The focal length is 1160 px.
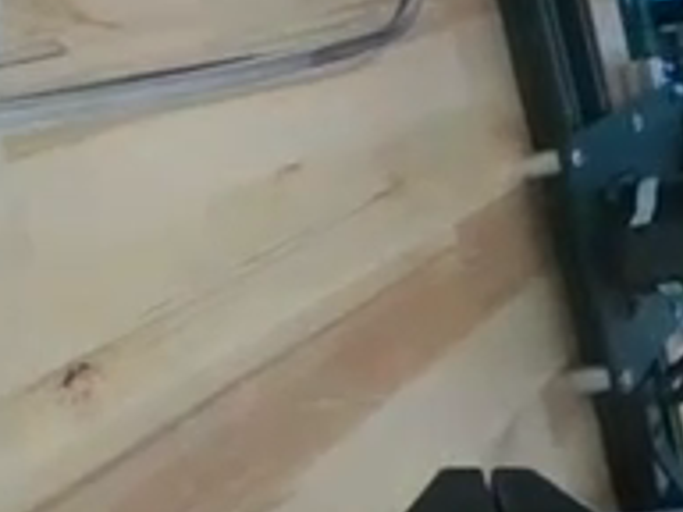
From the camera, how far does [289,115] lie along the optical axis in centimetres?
38.0

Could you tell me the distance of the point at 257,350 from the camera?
0.346 m

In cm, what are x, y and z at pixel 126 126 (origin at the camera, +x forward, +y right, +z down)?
(31.3, -5.7, -3.4)

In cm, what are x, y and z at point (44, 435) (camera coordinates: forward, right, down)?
(27.1, -6.9, 4.2)

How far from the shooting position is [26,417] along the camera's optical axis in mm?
268

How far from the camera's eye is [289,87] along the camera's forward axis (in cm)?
38.2

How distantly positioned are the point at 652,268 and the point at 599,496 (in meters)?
0.116

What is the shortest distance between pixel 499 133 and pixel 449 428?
0.498ft

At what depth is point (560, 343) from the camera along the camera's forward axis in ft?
1.788

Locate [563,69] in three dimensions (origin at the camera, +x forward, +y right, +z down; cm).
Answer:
(54.9, 10.7, -8.9)

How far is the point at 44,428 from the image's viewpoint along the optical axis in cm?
27.1

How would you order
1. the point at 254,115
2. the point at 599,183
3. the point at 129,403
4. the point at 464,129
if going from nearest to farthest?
the point at 129,403
the point at 254,115
the point at 464,129
the point at 599,183

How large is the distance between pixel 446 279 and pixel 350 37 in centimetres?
10.2

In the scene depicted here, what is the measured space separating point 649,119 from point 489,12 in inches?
5.58

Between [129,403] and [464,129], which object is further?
[464,129]

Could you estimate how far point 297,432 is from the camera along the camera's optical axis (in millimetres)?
355

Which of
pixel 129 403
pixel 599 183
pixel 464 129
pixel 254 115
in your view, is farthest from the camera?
pixel 599 183

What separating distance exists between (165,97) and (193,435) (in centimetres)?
9.4

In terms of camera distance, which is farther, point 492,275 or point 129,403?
point 492,275

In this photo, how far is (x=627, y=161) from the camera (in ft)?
1.910

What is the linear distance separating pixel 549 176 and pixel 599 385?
104 mm

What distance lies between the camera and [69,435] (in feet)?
0.909
